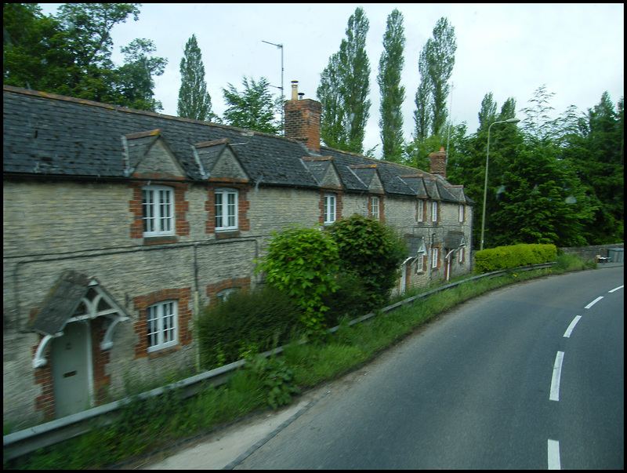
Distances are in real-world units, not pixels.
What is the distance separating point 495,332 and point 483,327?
0.60 m

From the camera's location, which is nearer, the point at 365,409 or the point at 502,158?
the point at 365,409

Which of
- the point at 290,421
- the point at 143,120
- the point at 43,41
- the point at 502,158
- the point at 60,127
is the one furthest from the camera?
the point at 502,158

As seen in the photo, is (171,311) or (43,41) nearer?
(171,311)

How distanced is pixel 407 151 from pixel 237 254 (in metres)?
38.4

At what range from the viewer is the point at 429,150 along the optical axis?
4516 centimetres

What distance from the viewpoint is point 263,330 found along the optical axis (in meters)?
9.21

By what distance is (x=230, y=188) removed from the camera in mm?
12828

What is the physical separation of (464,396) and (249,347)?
4344 millimetres

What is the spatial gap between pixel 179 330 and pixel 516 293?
1582 cm

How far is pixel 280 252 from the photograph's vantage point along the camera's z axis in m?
10.7

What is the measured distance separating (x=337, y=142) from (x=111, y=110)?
31778mm

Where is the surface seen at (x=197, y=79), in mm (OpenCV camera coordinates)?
(-11062, -14899, 40344)

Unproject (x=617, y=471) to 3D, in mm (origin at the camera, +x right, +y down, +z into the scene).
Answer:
(4063, 3127, 5664)

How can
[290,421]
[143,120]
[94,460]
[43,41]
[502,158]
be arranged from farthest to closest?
[502,158], [43,41], [143,120], [290,421], [94,460]

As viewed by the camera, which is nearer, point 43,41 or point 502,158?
point 43,41

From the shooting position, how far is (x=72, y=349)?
366 inches

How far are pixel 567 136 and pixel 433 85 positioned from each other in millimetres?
14514

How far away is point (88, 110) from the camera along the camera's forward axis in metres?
11.0

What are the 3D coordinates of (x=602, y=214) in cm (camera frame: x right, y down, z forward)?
(2749, -209, 4041)

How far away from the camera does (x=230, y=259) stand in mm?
12680

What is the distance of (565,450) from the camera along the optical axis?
6227 mm

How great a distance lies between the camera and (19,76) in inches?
909
